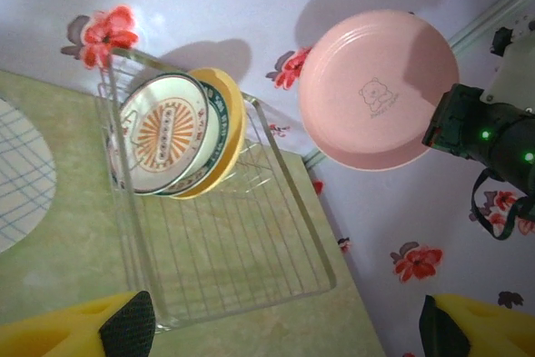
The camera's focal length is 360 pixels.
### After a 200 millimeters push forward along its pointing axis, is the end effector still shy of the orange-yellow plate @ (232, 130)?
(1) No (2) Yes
(2) Yes

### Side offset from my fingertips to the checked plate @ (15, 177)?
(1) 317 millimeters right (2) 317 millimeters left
(2) 317 millimeters left

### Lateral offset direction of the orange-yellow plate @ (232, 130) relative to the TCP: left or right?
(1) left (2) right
(1) left

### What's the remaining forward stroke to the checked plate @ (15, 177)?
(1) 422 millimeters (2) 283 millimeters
(2) 283 millimeters

